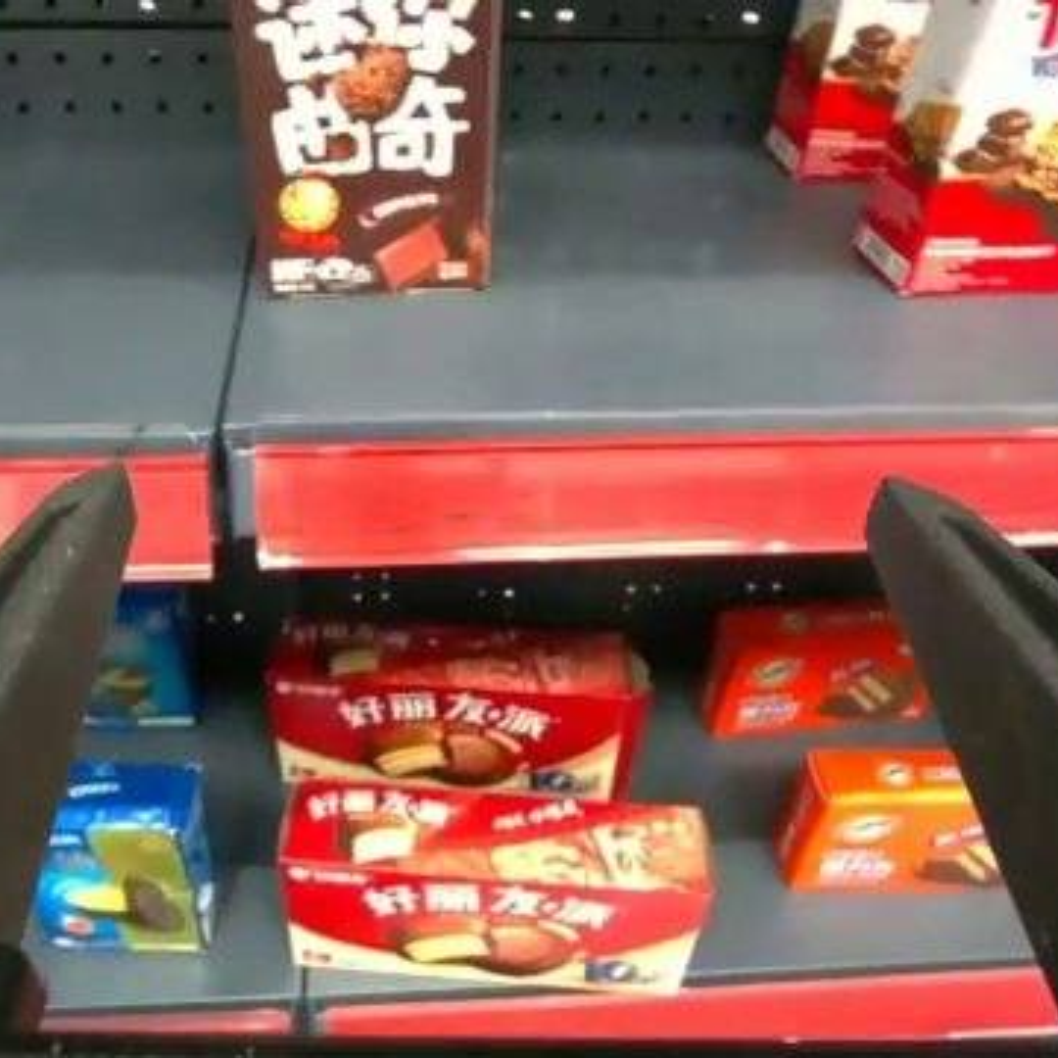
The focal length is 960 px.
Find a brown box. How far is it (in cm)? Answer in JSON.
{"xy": [371, 133], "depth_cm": 33.0}
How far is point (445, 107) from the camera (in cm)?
32.7
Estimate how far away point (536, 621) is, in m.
0.715
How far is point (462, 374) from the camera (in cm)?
32.2
